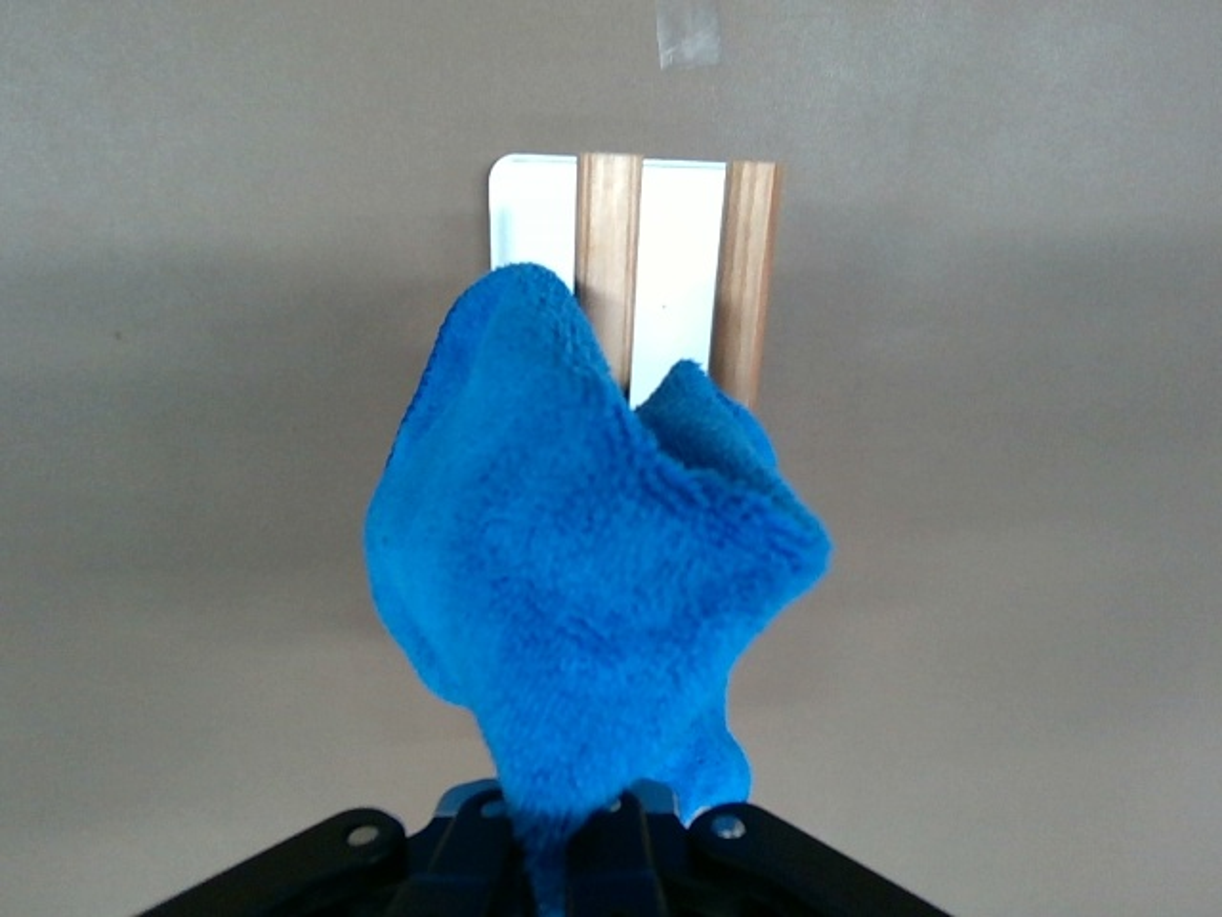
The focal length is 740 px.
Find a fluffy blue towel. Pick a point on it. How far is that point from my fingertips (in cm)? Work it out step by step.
Where the fingertips would meet: at (570, 746), depth ~ 16.4 cm
Fluffy blue towel: at (579, 553), depth ~ 11.6 cm
Forward = object depth - fingertip depth = 11.6 - 16.4 = -4.8 cm
Right of the fingertips ~ 0.4 cm
Down from the fingertips ~ -4.9 cm
Total distance = sqrt(forward**2 + right**2 + down**2) = sqrt((-4.8)**2 + 0.4**2 + (-4.9)**2) = 6.9 cm
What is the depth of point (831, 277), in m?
0.313
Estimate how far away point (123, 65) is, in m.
0.260
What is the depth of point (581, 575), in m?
0.116
